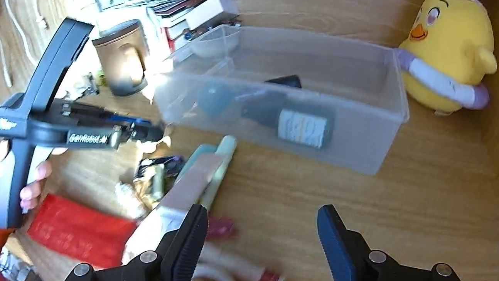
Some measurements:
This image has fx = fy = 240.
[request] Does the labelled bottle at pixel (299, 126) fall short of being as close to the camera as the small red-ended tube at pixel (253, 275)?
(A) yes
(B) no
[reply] A
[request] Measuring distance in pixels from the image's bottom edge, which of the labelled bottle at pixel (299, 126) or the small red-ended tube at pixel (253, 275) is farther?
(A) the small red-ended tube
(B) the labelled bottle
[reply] B
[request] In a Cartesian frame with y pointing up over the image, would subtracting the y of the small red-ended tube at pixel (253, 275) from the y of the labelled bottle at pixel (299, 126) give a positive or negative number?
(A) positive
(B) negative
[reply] A
